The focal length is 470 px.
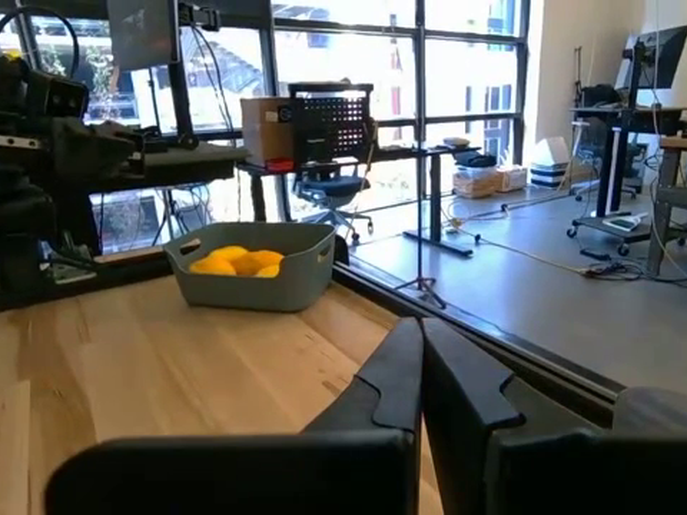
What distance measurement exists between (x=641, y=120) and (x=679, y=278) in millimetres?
1597

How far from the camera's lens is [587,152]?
4.822 m

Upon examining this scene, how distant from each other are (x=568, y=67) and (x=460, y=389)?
5.832 metres

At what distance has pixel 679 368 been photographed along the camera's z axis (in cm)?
185.3

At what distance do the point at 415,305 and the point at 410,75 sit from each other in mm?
4490

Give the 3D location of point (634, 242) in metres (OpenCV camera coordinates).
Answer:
(2.150, -0.111, 3.228)

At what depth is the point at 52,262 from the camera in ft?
2.379

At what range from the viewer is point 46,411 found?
417 millimetres

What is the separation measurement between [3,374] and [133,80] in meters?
3.369

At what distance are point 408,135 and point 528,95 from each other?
1487mm

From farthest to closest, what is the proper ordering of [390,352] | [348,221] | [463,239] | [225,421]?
1. [348,221]
2. [463,239]
3. [225,421]
4. [390,352]

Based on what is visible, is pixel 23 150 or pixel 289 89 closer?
pixel 23 150

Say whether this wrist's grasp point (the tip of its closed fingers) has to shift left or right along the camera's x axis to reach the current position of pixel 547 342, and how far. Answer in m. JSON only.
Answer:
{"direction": "right", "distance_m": 0.957}

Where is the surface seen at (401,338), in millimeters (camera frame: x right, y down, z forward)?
(12, 16, 91)

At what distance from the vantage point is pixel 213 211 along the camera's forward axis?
11.619 ft

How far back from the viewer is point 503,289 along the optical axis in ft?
9.036

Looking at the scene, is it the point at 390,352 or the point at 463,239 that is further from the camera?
the point at 463,239

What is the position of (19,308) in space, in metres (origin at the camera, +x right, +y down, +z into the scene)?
(-0.426, 0.067, 0.646)

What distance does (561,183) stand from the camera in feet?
16.173

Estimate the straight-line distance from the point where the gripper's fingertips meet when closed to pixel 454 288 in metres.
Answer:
2.803

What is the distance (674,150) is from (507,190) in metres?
2.640

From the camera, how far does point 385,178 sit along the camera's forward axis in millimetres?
4293

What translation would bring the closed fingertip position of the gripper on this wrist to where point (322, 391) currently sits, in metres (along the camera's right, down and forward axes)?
(-0.038, 0.101, 0.308)

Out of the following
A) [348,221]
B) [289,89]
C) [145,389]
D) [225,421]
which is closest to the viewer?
[225,421]

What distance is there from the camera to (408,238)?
3.907 metres

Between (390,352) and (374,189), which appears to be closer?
(390,352)

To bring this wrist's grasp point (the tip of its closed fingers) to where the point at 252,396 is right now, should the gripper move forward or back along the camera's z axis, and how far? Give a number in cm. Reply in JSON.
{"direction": "forward", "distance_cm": 30.9}
